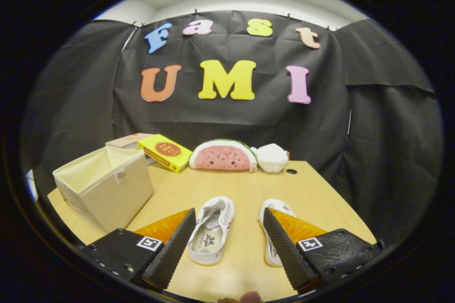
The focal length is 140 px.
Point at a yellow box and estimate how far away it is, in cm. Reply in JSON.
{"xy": [165, 153], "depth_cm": 60.5}
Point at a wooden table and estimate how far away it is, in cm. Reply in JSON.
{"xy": [239, 183], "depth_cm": 52.0}
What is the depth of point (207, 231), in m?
0.261
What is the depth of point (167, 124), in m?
0.882
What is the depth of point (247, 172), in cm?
63.2
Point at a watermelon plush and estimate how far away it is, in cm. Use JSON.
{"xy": [222, 155], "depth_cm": 59.7}
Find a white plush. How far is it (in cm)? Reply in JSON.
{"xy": [272, 158], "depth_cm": 59.4}
